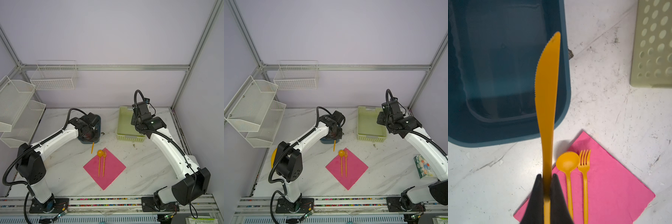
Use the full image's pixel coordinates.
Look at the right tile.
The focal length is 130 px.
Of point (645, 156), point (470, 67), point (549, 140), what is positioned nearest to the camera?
point (549, 140)

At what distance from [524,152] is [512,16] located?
0.203m

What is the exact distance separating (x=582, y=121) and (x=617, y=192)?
0.497 ft

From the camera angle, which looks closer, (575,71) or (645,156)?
(575,71)

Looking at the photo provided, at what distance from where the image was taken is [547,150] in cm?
8.7

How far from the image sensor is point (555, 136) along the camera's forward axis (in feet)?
0.728

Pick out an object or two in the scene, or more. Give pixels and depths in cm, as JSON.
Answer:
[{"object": "spoon", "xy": [567, 162], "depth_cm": 21.8}, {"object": "knife", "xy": [547, 87], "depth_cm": 7.9}, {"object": "paper napkin", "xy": [614, 184], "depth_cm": 25.3}]

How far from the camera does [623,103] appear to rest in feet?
0.773

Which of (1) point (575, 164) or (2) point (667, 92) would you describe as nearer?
(1) point (575, 164)

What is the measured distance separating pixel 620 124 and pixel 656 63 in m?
0.103

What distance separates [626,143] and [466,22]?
322 mm

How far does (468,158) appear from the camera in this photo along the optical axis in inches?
7.91

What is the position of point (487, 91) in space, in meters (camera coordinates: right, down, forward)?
(-0.115, -0.030, 0.188)

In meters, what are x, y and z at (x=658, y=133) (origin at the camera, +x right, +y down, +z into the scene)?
(0.184, 0.038, 0.257)

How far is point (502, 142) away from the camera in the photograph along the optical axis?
0.143 meters

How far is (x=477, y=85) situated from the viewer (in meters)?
0.184

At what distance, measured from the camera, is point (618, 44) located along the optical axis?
0.717 feet

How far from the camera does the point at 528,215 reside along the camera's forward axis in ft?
0.197
